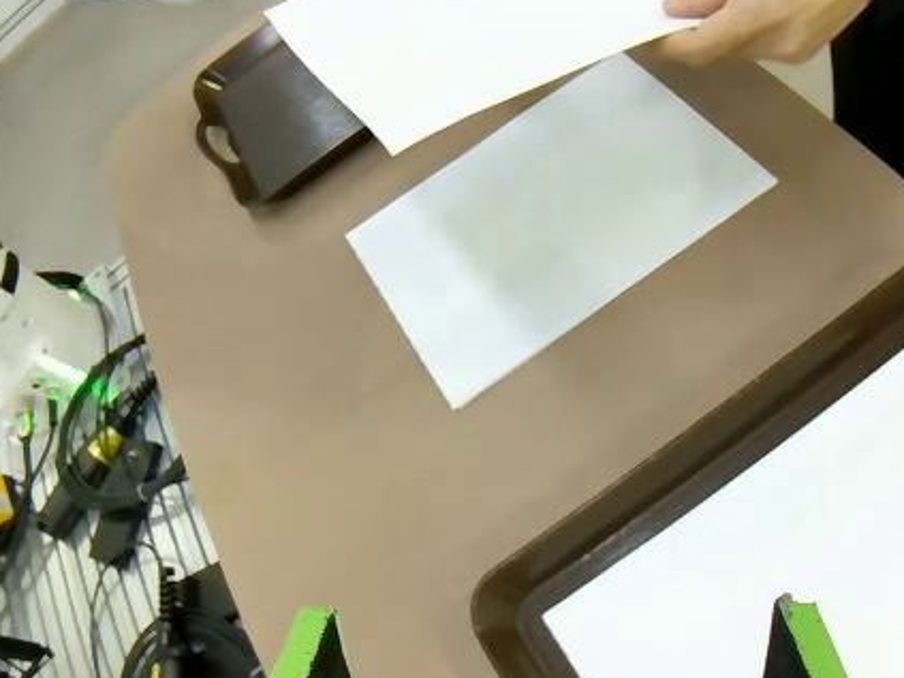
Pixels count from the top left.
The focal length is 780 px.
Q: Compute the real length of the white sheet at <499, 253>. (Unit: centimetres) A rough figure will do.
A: 29 centimetres.
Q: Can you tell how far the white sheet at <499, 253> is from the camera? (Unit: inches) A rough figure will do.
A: 24 inches.
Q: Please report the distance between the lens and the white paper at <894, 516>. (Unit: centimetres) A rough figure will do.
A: 44 centimetres.
